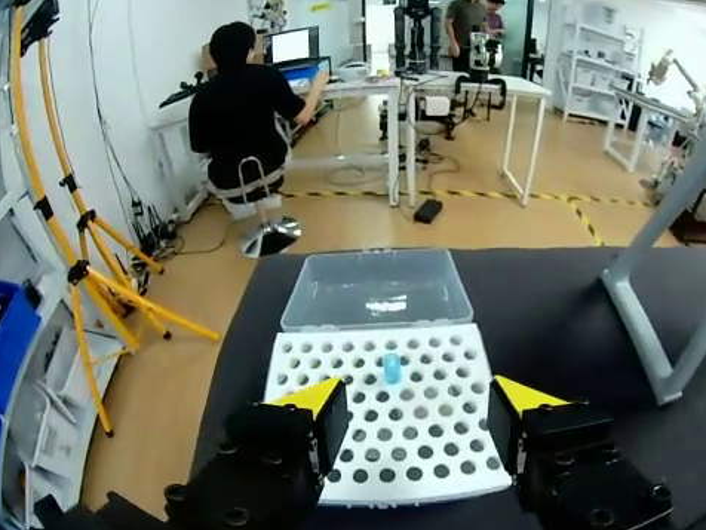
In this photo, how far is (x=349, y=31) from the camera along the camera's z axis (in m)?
4.318

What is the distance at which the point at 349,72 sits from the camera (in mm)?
1356

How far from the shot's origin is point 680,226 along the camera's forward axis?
4.235ft

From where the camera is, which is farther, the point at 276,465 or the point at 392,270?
the point at 392,270

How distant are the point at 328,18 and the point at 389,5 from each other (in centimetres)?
104.8

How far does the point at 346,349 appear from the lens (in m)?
0.188

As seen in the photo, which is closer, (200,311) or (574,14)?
(200,311)

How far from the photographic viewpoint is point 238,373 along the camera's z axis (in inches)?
9.93

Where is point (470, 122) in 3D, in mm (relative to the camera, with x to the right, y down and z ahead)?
(1233, -1578, 3027)

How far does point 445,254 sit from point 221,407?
239mm

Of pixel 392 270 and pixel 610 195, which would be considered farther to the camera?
pixel 610 195

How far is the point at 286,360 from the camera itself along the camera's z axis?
0.598 feet

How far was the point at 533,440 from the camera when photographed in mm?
66

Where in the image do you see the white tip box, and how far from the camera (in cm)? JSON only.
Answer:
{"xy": [398, 434], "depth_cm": 14.2}

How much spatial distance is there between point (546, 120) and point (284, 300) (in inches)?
161.82

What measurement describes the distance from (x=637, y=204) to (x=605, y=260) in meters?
2.307

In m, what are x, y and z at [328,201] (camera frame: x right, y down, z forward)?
(-0.162, -0.402, 1.979)

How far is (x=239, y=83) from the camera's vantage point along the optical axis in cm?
108.6
